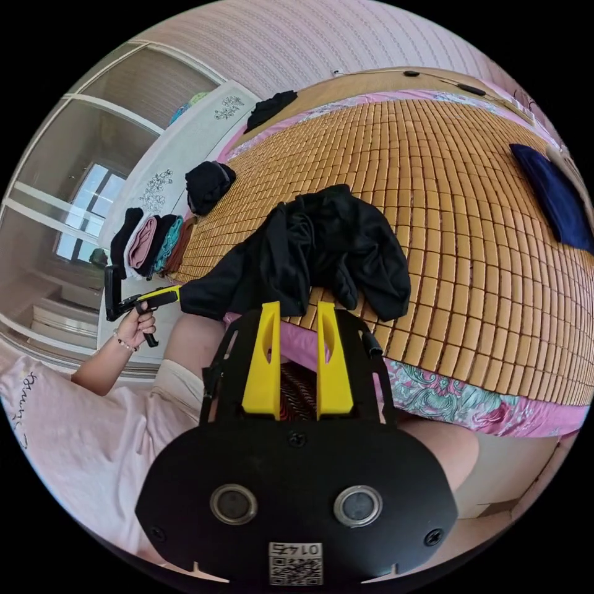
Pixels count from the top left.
How far off is pixel x=429, y=217 from whoever took this picture? The depth of pixel x=429, y=217 is 20.2 centimeters.
distance pixel x=328, y=182 and pixel x=240, y=359 Taking depth into account, pixel x=328, y=182 and pixel x=240, y=359 are 40.6 centimeters apart.
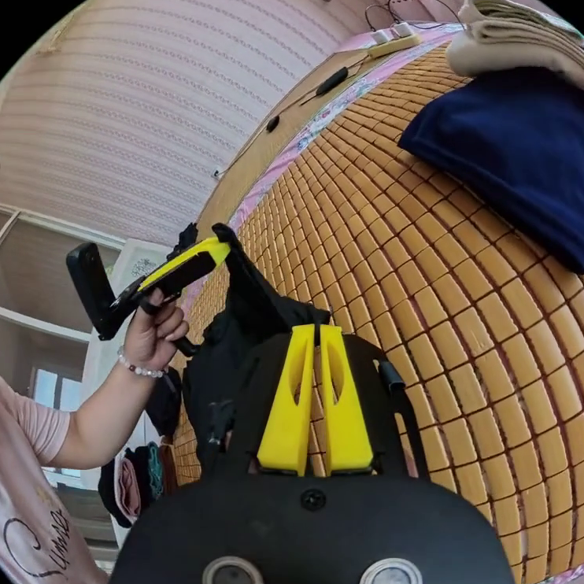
How far off is pixel x=389, y=239 from whoever took this picture? The depth of pixel x=389, y=239 is 23.6 centimeters.
distance pixel x=142, y=224 and pixel x=297, y=525 Taking depth into account, pixel x=142, y=224 and pixel x=297, y=525 are 215.0 centimeters apart.
